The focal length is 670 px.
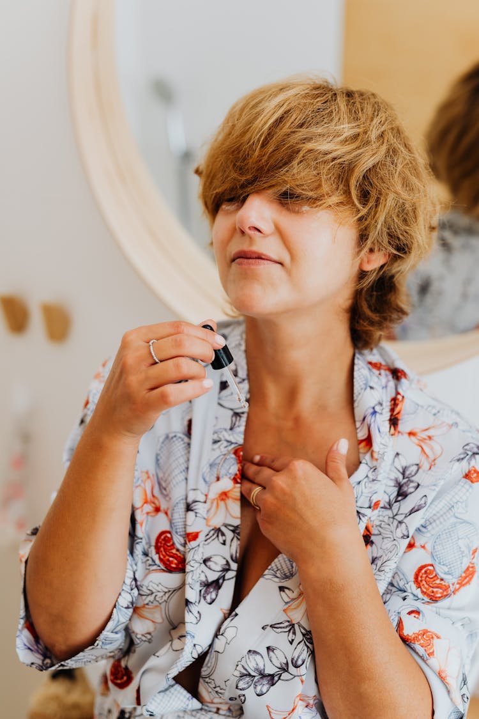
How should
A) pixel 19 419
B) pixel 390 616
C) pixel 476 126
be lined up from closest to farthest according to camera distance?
1. pixel 390 616
2. pixel 476 126
3. pixel 19 419

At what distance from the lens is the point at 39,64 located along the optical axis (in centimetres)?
136

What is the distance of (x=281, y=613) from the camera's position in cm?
81

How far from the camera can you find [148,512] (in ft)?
2.91

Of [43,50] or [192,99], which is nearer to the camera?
[43,50]

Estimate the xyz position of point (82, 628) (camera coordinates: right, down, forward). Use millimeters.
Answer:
(-195, 333, 827)

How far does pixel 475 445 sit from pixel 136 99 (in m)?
1.39

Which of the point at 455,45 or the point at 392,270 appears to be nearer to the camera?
the point at 392,270

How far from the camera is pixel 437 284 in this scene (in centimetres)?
138

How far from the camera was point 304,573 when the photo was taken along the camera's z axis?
76cm

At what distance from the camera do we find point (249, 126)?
0.80 m

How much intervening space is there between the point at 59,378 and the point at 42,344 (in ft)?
0.30

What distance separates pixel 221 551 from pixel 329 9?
1364 millimetres

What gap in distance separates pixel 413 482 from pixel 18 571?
118 cm

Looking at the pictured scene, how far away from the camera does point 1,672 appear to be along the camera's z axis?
1655 mm

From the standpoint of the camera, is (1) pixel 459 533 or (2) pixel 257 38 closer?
(1) pixel 459 533

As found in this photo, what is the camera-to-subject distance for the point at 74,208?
1437mm

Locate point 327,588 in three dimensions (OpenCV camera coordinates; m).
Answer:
(0.10, 0.26, 0.75)

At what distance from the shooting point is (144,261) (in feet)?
4.51

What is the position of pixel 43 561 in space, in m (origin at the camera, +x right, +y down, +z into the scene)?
(-0.24, 0.25, 0.82)

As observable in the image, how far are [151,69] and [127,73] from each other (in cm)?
13

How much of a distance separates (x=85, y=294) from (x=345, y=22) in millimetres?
881

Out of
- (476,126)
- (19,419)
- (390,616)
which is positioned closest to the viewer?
(390,616)
